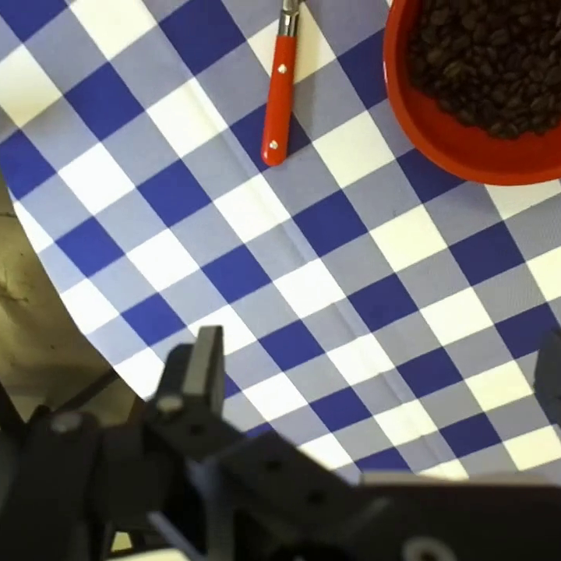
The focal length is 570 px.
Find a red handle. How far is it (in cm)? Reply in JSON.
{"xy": [282, 71], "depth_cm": 37.9}
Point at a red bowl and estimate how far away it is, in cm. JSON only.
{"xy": [535, 158], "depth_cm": 36.3}
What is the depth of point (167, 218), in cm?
44.9
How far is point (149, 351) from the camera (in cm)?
51.4
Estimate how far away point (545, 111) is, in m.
0.373
